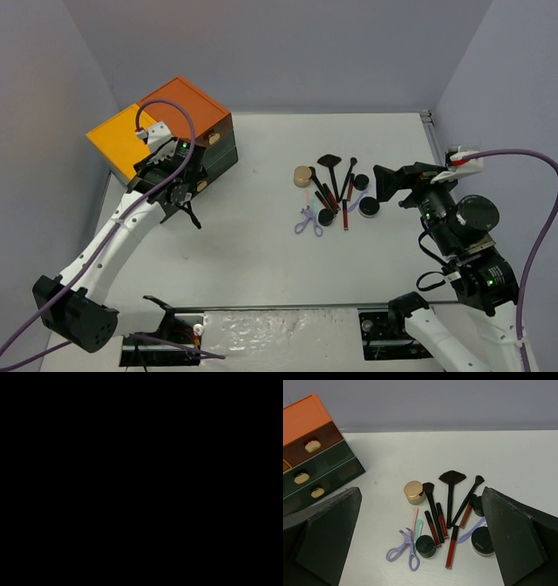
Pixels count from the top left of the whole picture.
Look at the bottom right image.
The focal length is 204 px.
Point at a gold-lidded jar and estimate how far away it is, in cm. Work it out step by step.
Pixel: (414, 490)
Edges: (410, 481), (418, 504)
Apparent size = sqrt((418 - 410)^2 + (504 - 481)^2) = 24 px
Real size: about 6.8 cm
Distance = focal length * real size / apparent size = 204 * 6.8 / 24 = 57.8 cm
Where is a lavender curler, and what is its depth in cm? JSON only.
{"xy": [407, 539], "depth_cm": 52.6}
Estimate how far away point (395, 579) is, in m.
0.471
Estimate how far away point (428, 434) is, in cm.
78.9
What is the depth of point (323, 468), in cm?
62.4
